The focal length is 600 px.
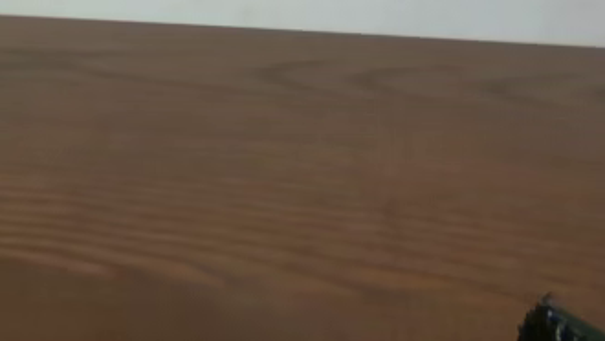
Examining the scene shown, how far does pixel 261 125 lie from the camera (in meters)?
0.460

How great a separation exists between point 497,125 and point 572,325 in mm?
414

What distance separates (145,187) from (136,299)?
3.70 inches

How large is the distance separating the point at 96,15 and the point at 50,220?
0.327 metres

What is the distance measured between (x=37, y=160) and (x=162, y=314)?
0.551ft

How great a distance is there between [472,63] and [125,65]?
1.060ft

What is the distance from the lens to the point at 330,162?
0.425 m

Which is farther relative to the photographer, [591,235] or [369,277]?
[591,235]

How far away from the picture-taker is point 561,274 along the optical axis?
0.354 metres

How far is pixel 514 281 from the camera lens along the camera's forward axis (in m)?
0.347

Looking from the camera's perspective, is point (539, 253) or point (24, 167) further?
point (24, 167)

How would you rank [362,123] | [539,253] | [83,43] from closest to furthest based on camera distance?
[539,253], [362,123], [83,43]

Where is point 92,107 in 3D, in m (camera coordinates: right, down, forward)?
(-0.169, -0.051, 0.464)

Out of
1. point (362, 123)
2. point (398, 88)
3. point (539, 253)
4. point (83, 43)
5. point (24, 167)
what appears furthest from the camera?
point (83, 43)

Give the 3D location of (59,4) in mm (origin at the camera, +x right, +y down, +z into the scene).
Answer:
(-259, -176, 601)

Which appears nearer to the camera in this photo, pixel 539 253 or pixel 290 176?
pixel 539 253

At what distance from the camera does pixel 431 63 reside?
565 millimetres

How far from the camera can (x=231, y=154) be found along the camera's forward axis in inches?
16.73

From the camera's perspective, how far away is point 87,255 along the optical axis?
1.097 feet

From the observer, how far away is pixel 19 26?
581 millimetres

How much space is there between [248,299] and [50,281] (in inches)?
4.25

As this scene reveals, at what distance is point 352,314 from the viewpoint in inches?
12.54

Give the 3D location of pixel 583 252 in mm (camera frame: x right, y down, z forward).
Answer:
(165, 47, 371)
